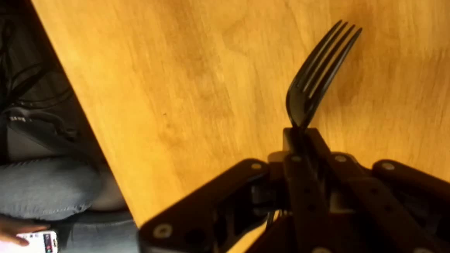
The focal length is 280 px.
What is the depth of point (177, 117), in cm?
23.4
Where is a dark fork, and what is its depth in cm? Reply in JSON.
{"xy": [298, 105], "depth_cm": 16.3}
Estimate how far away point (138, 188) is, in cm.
28.6
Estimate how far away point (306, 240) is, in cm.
7.3
